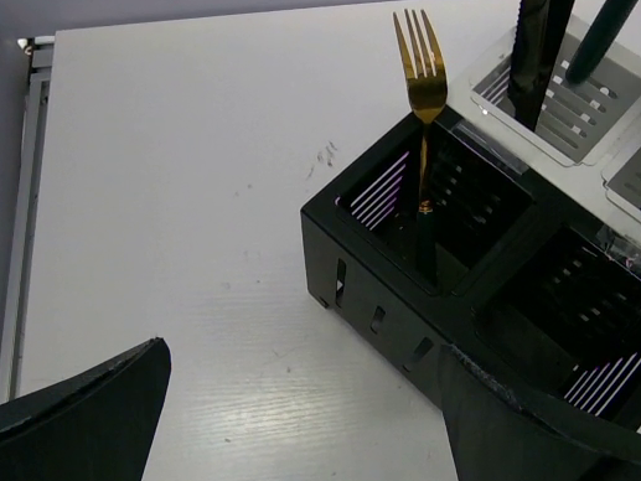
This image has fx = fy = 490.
Find: distance between gripper tips and the gold-headed fork located at (420, 56). -> ~18.8 cm.
Gripper needs to go left or right to reach the white slatted square caddy located at (577, 119)? -> Right.
How far must you still advance to be level with the white slatted square caddy located at (577, 119)? -> ~22.4 cm.
How far away from the viewer does the black slatted square caddy located at (372, 321) sit? -> ~30.2 cm.
Need to know: does aligning with the black slatted square caddy located at (372, 321) require a leftward move of the jaws? True or false? -> False.
